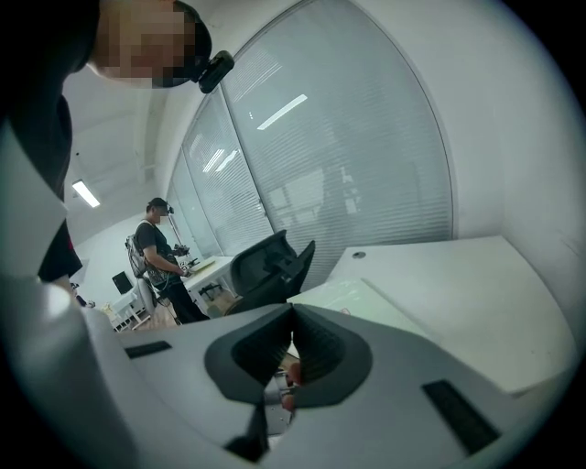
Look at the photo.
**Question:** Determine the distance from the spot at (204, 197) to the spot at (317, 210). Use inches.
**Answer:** 54

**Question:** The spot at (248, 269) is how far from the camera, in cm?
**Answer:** 50

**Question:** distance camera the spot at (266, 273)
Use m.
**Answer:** 0.53

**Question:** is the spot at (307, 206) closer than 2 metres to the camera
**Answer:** yes

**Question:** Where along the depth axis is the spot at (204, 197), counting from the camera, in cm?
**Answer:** 143

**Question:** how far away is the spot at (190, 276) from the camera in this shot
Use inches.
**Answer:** 52

